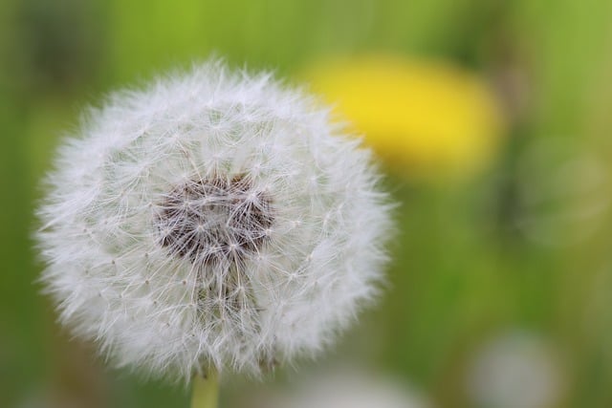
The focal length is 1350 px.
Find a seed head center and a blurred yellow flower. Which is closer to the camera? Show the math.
Seed head center: at (214, 219), depth ~ 16.0 cm
Blurred yellow flower: at (416, 111), depth ~ 26.3 cm
Comparison: 16.0 < 26.3
Closer: seed head center
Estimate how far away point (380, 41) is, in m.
0.344
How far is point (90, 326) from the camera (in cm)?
16.3
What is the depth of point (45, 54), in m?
0.262
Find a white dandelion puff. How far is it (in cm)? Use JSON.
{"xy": [212, 225], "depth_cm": 16.0}
